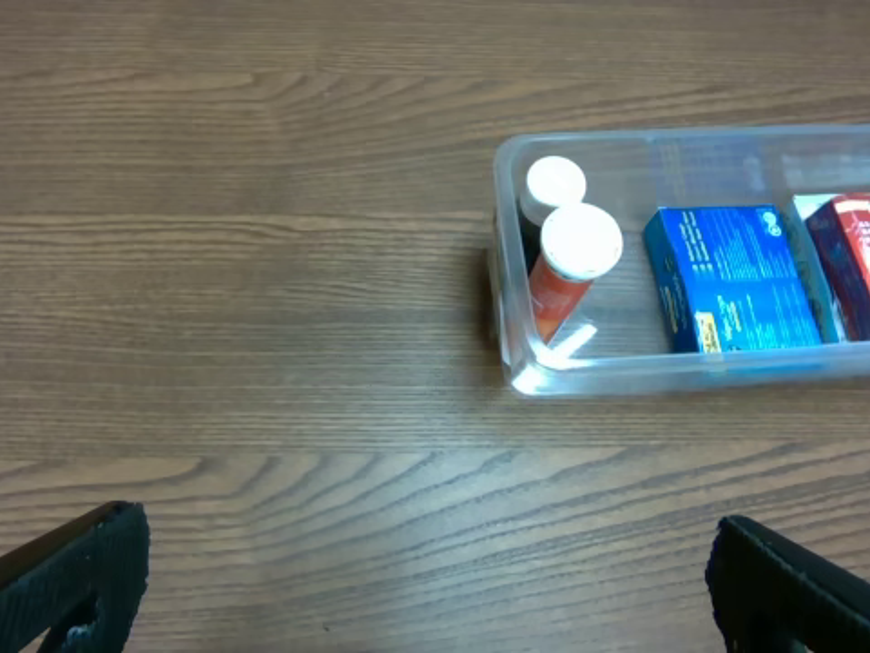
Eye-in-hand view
Euclidean distance to the blue box at pixel (733, 292) from fingertips ... 33.2 centimetres
left-right and up-down from the tool axis to the container at pixel (744, 165) ... 19.1 centimetres to the right, then 0.5 centimetres up
gripper approach distance the white cap at pixel (579, 229) ... 17.2 centimetres
remaining stroke from the jaw tips to the container at pixel (744, 165) ... 28.9 centimetres
the white cap at pixel (579, 229) side relative to gripper (left/right) ... Right
